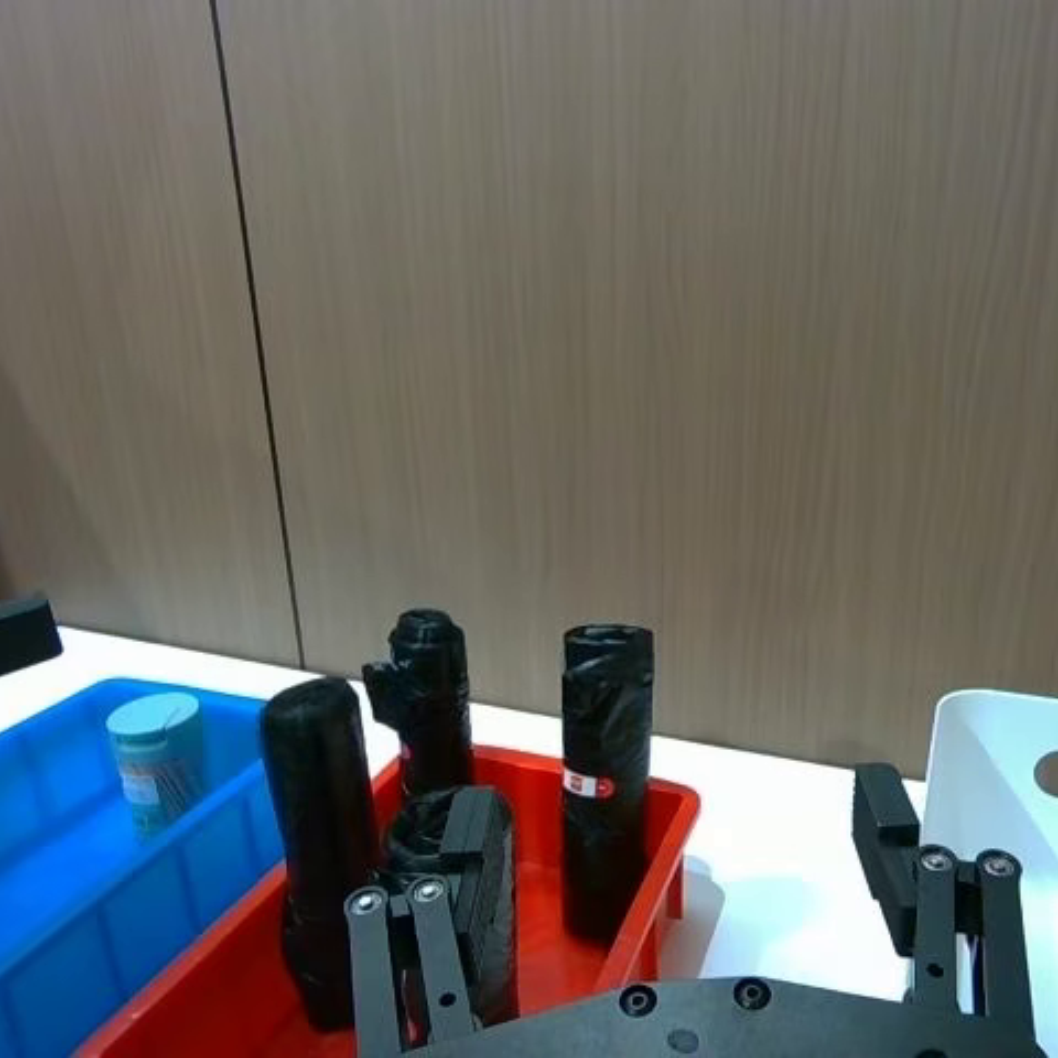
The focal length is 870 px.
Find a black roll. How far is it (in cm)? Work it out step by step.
Pixel: (605, 655)
Opposite edges: (607, 627), (607, 940)
Apparent span = 940 − 627 = 313 px
Physical span ≈ 16.2 cm
Depth = focal length × physical span / apparent span = 870 × 16.2 / 313 = 45.0 cm
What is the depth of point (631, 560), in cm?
61.7
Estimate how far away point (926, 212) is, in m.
0.492
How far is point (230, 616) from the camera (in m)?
0.746
